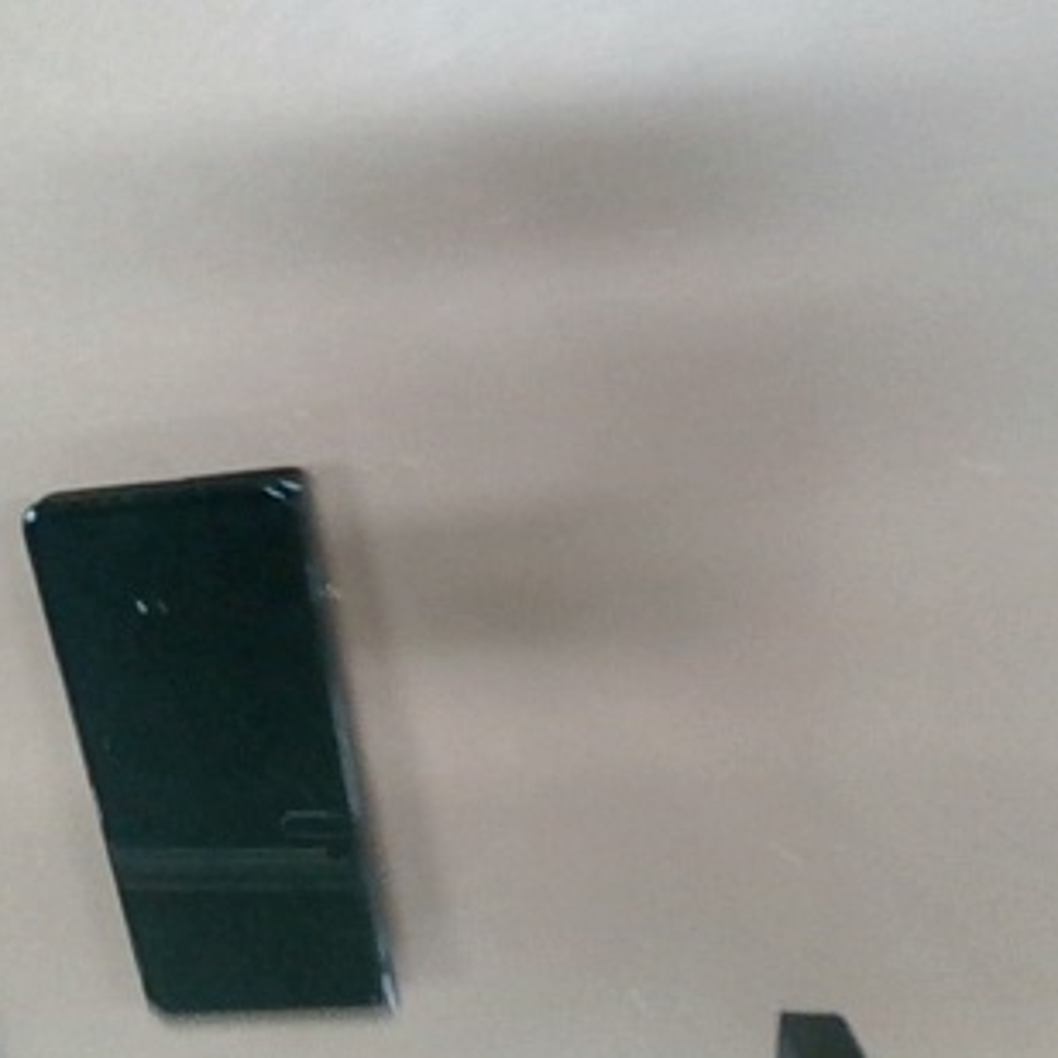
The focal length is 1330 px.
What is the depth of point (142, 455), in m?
0.33
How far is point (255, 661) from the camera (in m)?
0.34
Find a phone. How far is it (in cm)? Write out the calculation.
Location: (183, 589)
Edges: (89, 771), (350, 728)
Size in pixels = sqrt((350 - 89)^2 + (771 - 728)^2) = 265 px
Physical size ≈ 7.2 cm
Depth = focal length * physical size / size in pixels = 1330 * 7.2 / 265 = 36.1 cm
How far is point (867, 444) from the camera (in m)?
0.32
